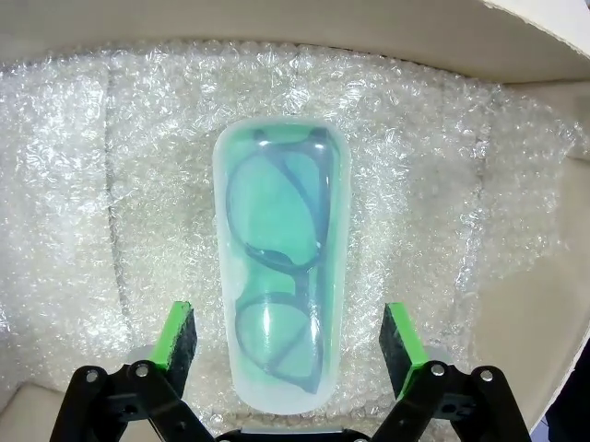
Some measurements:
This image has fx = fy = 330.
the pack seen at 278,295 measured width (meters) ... 0.064
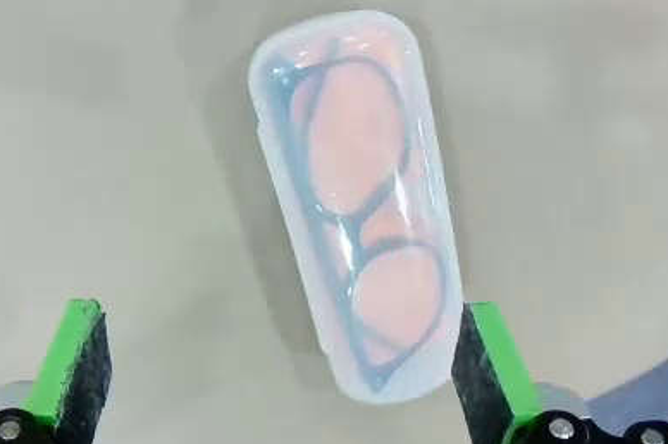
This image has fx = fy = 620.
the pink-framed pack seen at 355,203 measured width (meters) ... 0.066
